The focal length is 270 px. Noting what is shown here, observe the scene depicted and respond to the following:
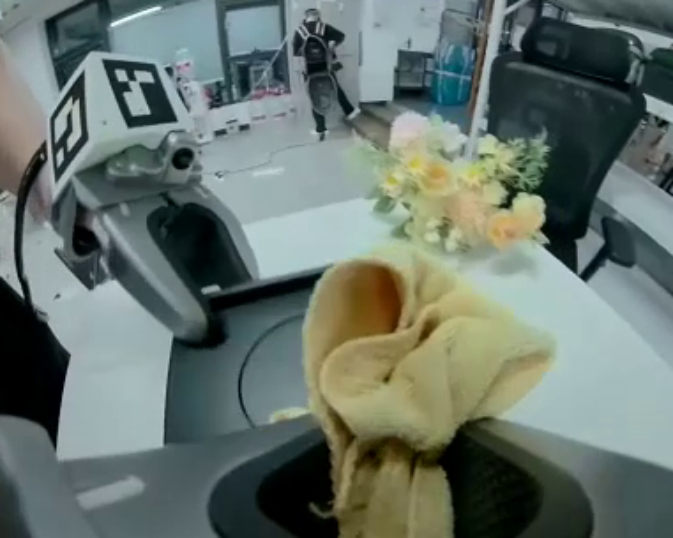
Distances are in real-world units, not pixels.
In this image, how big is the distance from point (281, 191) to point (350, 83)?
7.670 feet

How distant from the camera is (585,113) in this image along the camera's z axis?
517 millimetres

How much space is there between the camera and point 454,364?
0.269ft

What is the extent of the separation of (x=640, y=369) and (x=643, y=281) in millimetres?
1559

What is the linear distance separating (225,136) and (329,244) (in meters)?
3.964

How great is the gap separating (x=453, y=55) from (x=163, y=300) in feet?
14.863

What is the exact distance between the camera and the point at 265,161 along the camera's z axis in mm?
2756

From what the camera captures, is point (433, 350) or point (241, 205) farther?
point (241, 205)

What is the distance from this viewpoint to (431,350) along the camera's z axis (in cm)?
8.4

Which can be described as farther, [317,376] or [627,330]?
[627,330]

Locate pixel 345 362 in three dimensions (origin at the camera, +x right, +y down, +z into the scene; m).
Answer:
(0.002, 0.031, 0.087)

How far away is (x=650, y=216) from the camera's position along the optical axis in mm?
569

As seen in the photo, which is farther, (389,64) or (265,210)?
(389,64)

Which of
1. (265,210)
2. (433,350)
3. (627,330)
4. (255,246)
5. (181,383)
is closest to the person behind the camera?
(433,350)

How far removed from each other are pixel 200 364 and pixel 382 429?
12.5 cm

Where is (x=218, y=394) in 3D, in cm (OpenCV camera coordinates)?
(-6.9, 6.9, 14.3)

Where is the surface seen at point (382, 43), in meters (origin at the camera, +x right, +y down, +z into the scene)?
(0.470, -3.242, 3.127)

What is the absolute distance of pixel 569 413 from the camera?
0.152 meters

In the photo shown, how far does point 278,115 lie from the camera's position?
365.3 cm

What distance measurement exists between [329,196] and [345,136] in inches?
52.34

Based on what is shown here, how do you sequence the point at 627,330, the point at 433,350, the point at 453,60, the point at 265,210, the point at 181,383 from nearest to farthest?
the point at 433,350 < the point at 181,383 < the point at 627,330 < the point at 265,210 < the point at 453,60

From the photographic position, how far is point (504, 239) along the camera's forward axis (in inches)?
9.39

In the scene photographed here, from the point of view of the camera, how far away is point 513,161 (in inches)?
9.30
